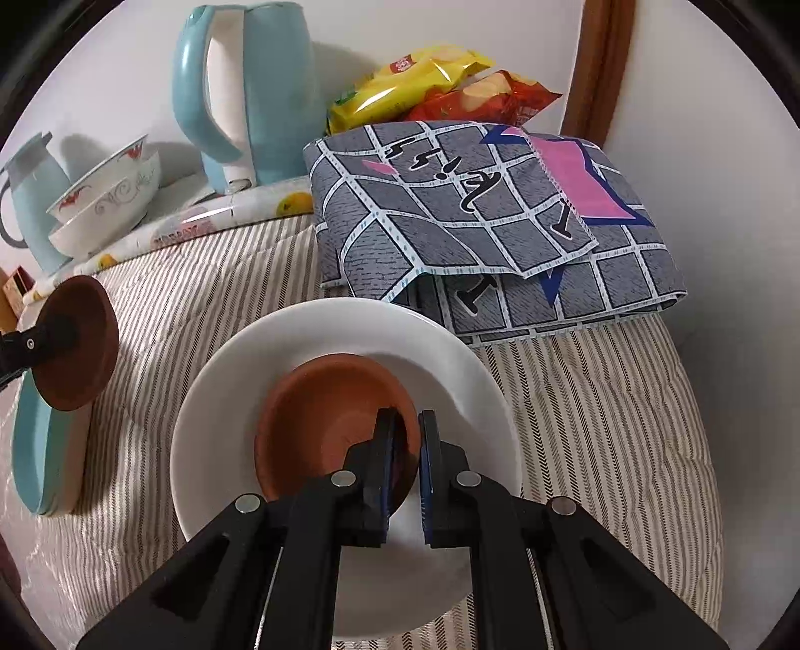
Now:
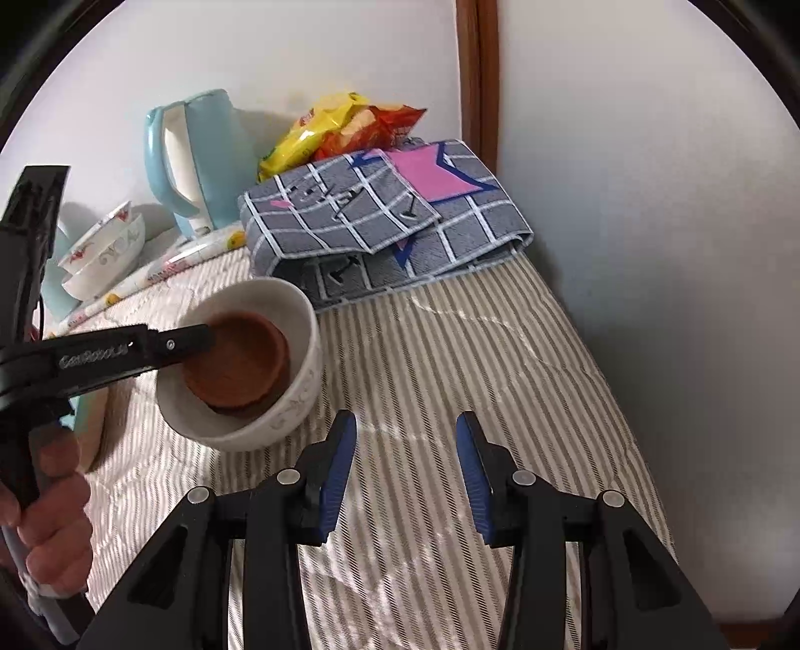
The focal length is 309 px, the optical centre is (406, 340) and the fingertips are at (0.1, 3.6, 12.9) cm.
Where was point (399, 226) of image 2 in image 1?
[555, 246]
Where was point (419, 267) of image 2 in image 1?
[570, 308]
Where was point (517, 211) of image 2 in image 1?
[672, 263]
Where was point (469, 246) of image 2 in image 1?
[629, 295]
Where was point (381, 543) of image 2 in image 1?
out of view
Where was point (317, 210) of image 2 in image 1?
[436, 190]
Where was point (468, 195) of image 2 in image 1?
[623, 224]
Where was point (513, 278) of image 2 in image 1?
[654, 340]
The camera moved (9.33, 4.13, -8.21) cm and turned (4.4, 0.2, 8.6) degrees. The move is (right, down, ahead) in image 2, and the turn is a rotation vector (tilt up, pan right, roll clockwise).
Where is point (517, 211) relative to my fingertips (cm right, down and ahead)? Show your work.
Same point in image 1: (672, 263)
Lens distortion: too large to triangulate
Depth by eye ≈ 25.5 cm
Right of the camera ≈ 10.3 cm
Down from the camera ≈ -12.0 cm
Offset = (right, down, depth) - fingertips = (10.3, -12.0, 25.5) - (0.1, 3.6, 12.9) = (10.2, -15.6, 12.6) cm
Between the fingers? no
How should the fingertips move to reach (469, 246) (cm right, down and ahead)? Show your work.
Same point in image 1: (629, 295)
Lens distortion: too large to triangulate
Depth by eye ≈ 25.8 cm
Right of the camera ≈ 5.5 cm
Down from the camera ≈ -8.3 cm
Offset = (right, down, depth) - fingertips = (5.5, -8.3, 25.8) - (0.1, 3.6, 12.9) = (5.4, -11.9, 12.9) cm
Between the fingers? no
